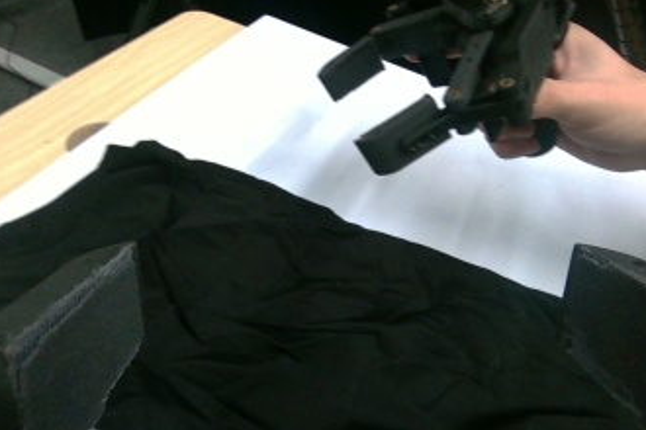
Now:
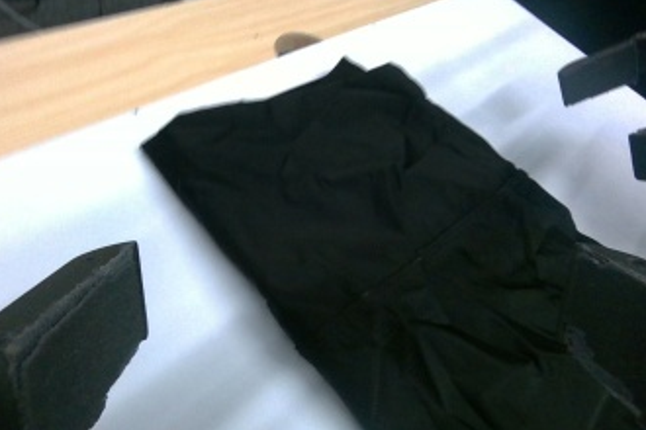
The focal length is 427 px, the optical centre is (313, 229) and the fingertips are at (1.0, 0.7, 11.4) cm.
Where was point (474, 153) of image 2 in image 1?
[236, 190]
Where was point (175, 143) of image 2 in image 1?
out of view
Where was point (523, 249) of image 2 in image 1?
[286, 258]
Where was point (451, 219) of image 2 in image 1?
[213, 258]
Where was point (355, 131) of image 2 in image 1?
[123, 210]
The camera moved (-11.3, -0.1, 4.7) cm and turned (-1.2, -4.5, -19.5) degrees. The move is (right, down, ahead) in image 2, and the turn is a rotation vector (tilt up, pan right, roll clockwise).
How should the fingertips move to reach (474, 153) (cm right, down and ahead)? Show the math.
Match in image 1: (236, 190)
Lens distortion: small
Corrected for the turn = (236, 190) rotated by (1.2, 4.5, 19.5) degrees = (288, 164)
Shift in x = 288 - 474 = -186 px
Pixels from centre = 288 - 313 = -25 px
Depth = (focal length * move right - pixels from centre * move ahead) / shift = (427 * (-11.3) - (-25) * 4.7) / (-186) = (-4825.1 - (-117.5)) / (-186) = -4707.6 / (-186) = 25.3 cm
Right of the camera = (x - centre x) * depth / focal length = (474 - 313) * 25.3 / 427 = 9.5 cm
Down from the camera = (y - centre y) * depth / focal length = (153 - 229) * 25.3 / 427 = -4.5 cm
Offset = (right, down, depth) - fingertips = (9.5, -4.5, 25.3) - (1.0, 0.7, 11.4) = (8.5, -5.2, 13.9) cm
Between the fingers? no
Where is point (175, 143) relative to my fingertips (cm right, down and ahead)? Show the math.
Match in image 1: out of view, so can't triangulate
Estimated depth: about 19.1 cm
Right of the camera = (x - centre x) * depth / focal length = (175 - 313) * 19.1 / 427 = -6.2 cm
Down from the camera = (y - centre y) * depth / focal length = (143 - 229) * 19.1 / 427 = -3.8 cm
Offset = (right, down, depth) - fingertips = (-6.2, -3.8, 19.1) - (1.0, 0.7, 11.4) = (-7.2, -4.5, 7.7) cm
Between the fingers? no
